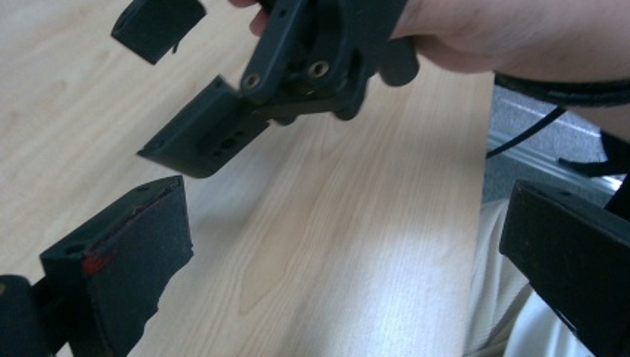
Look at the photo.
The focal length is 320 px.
Taking depth into account, pixel x=439, y=286 and pixel x=501, y=37 are 14.8 cm apart.
Pixel x=428, y=307 lies at roughly 19.9 cm from the camera.
Judging by eye, pixel x=439, y=286 is 20.8 cm from the camera.
Between pixel x=254, y=327 and pixel x=89, y=119, the one closer to the camera is pixel x=254, y=327.
Between pixel x=404, y=180 and pixel x=501, y=37, the lens is nearest to pixel x=501, y=37.
Relative to the camera, pixel x=541, y=238 sits at a depth of 7.9 cm.
